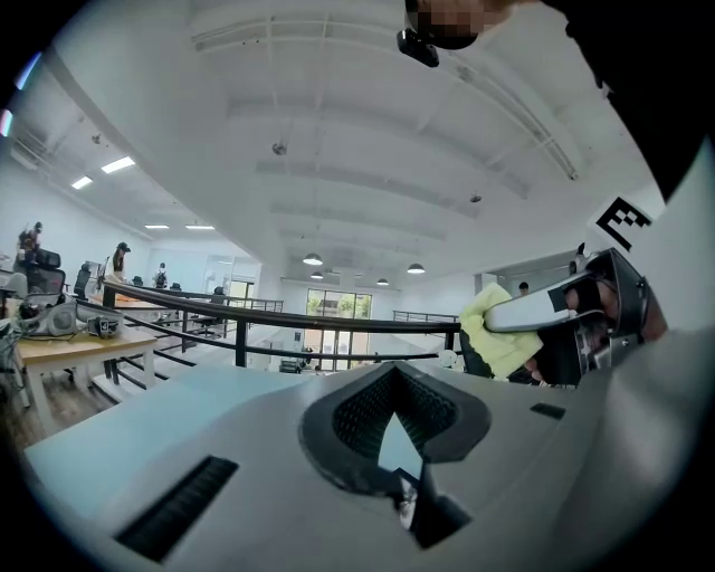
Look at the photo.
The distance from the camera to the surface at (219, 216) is 2.4 m.
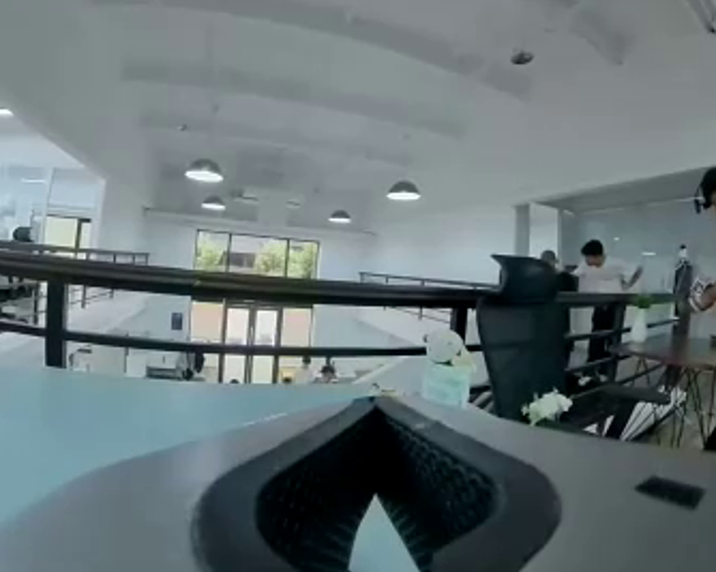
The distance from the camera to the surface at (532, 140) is 4.7 m.
